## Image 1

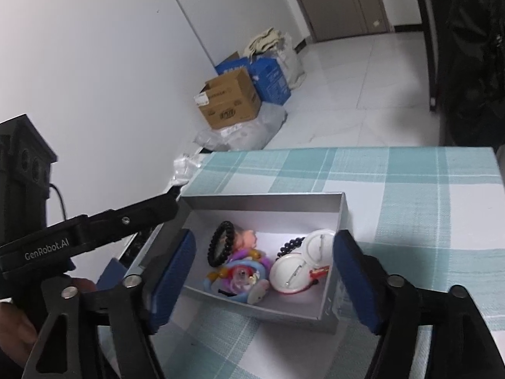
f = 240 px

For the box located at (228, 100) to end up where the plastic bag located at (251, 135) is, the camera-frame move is 113 millimeters right, 170 millimeters down and 6 millimeters back.
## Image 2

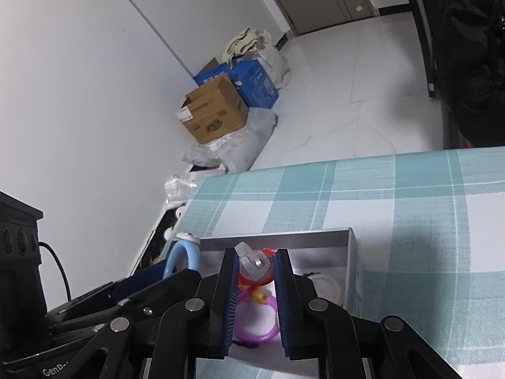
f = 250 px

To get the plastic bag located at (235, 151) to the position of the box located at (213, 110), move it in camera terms 101 millimeters left, 191 millimeters up and 5 millimeters forward.
